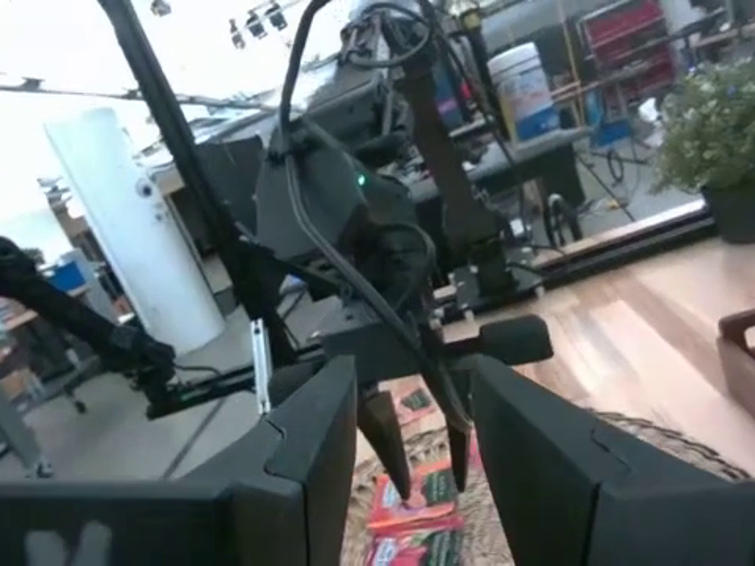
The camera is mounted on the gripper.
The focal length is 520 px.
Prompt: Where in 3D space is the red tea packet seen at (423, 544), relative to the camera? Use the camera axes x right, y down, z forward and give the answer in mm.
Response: (43, 188, 371)

